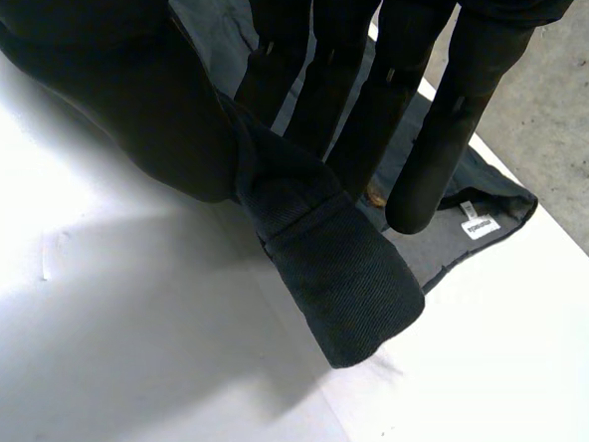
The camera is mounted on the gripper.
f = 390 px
**Question:** Does the camera see pixel [21, 318] at a greater distance than pixel [176, 304]? Reply YES or NO.
**Answer:** NO

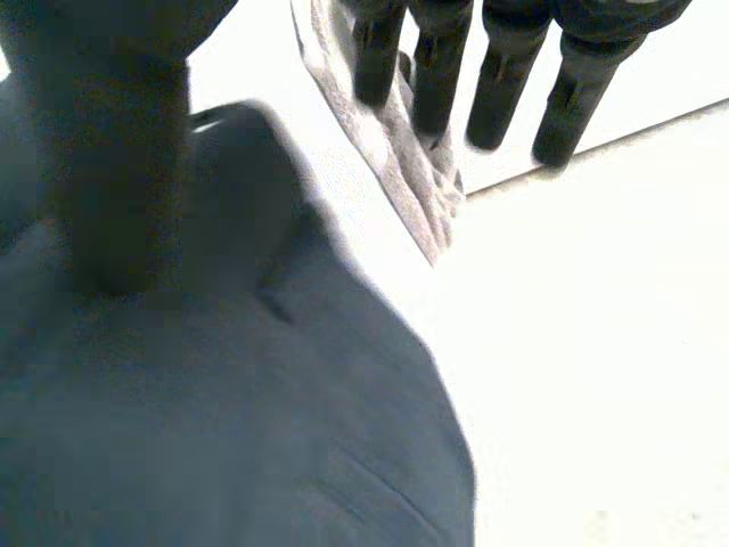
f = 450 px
**Question:** Does the camera see pixel [601, 186] at a greater distance than pixel [498, 492]? Reply YES or NO.
**Answer:** YES

